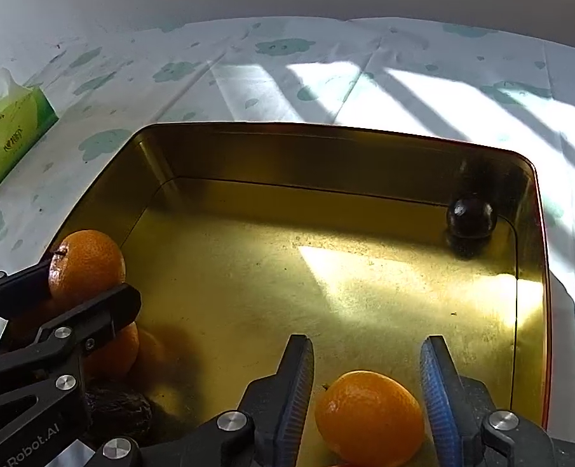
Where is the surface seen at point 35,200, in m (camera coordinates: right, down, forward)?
(-0.241, -0.032, 0.314)

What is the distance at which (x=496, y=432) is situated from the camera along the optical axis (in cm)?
6.3

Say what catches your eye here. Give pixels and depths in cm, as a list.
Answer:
- black glossy ball-shaped fruit (471,217): 18.0 cm
- smoother orange (370,419): 12.2 cm

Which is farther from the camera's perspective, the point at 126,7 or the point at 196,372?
the point at 126,7

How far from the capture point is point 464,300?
0.567 ft

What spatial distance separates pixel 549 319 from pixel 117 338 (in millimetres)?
183

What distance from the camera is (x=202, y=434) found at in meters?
0.074

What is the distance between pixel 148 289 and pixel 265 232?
0.077 m

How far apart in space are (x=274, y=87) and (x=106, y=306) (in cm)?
25.0

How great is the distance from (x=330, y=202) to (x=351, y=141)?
4.4cm

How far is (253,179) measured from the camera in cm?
24.8

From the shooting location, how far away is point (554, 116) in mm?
247

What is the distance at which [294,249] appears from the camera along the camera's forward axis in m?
0.214

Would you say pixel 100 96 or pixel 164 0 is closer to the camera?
pixel 100 96

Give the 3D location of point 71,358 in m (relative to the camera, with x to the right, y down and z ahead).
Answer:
(-0.079, 0.042, 0.119)

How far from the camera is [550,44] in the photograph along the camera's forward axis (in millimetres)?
314

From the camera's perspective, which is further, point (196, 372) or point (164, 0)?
point (164, 0)

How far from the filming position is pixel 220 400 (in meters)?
0.169
